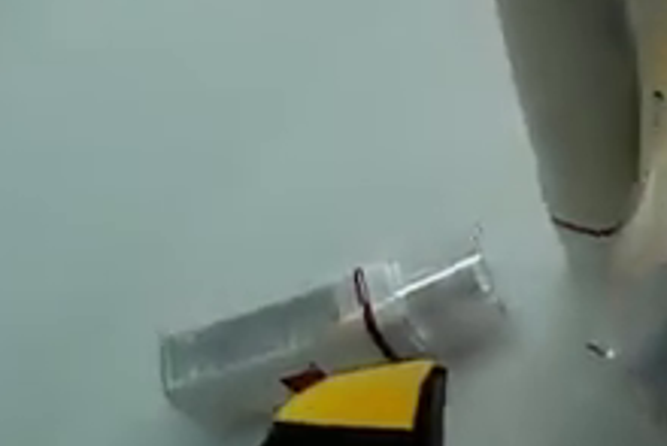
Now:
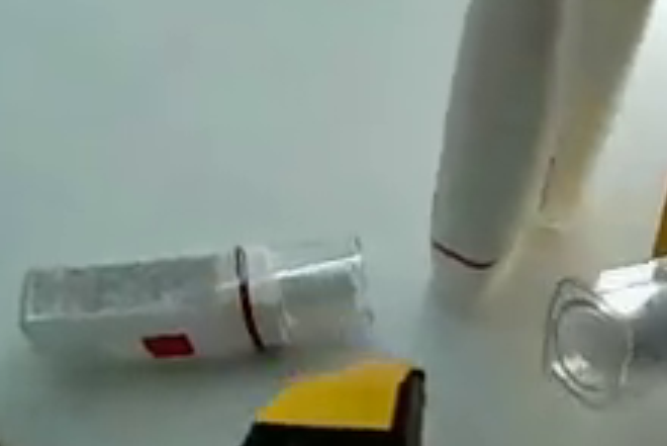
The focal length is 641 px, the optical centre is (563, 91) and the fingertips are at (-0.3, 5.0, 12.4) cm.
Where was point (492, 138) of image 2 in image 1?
[570, 97]
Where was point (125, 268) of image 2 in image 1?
[249, 318]
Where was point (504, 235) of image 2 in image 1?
[624, 192]
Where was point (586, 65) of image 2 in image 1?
out of view
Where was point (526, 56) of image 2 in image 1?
[568, 4]
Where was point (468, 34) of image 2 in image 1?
[499, 2]
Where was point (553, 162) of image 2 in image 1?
[660, 97]
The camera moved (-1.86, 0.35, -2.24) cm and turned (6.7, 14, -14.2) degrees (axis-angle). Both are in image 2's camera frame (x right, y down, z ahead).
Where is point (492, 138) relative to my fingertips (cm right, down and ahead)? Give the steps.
In image 1: (570, 97)
Lens distortion: small
Without the rotation = (570, 97) rotated by (-6.7, -14, 14.2) degrees = (400, 155)
Parallax in x = 400 − 492 = -92 px
Pixels from centre = 400 − 563 = -163 px
Depth = (focal length × move right − pixels from centre × move ahead) / parallax = (641 × (-1.86) − (-163) × (-2.24)) / (-92) = (-1192.26 − 365.12) / (-92) = -1557.38 / (-92) = 16.9 cm
Right of the camera = (x − centre x) × depth / focal length = (492 − 563) × 16.9 / 641 = -1.9 cm
Down from the camera = (y − centre y) × depth / focal length = (138 − 91) × 16.9 / 641 = 1.2 cm
Offset = (right, down, depth) − fingertips = (-1.9, 1.2, 16.9) − (-0.3, 5.0, 12.4) = (-1.6, -3.8, 4.5) cm
Between the fingers? no
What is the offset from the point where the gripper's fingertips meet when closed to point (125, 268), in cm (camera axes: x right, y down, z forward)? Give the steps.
In image 1: (249, 318)
Lens distortion: too large to triangulate
Estimated depth ≈ 16.2 cm
Right of the camera ≈ -13.8 cm
Down from the camera ≈ 5.6 cm
Offset = (right, down, depth) − fingertips = (-13.8, 5.6, 16.2) − (-0.3, 5.0, 12.4) = (-13.5, 0.6, 3.8) cm
Between the fingers? no
